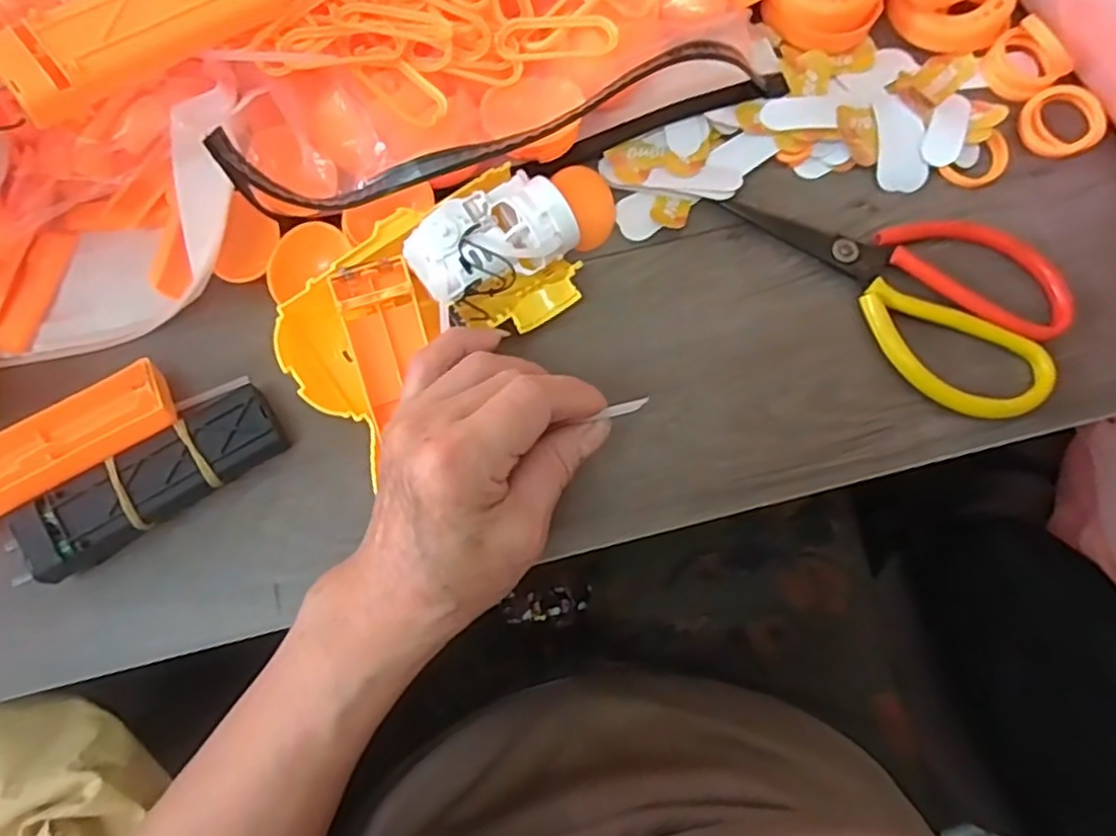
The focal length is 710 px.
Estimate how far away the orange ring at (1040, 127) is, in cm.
35.4
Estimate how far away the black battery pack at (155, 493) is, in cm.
30.1
